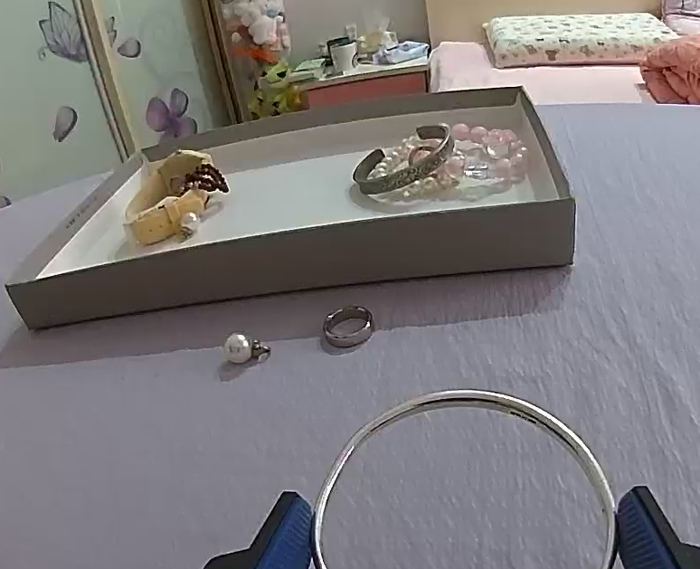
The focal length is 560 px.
Relative to the camera, point [465, 228] sits at a depth of 240 millimetres.
The camera sees point [185, 28] at a depth of 1975 millimetres.
Point [492, 549] sits 142 millimetres from the camera.
Point [103, 148] has a depth from the camera of 1521 millimetres.
The camera is separated from point [531, 110] by 353 millimetres.
When point [423, 532] and point [101, 287] are compared by camera distance, the farther is point [101, 287].
A string stretched from point [101, 287] to point [103, 148] would measure 1434 millimetres.
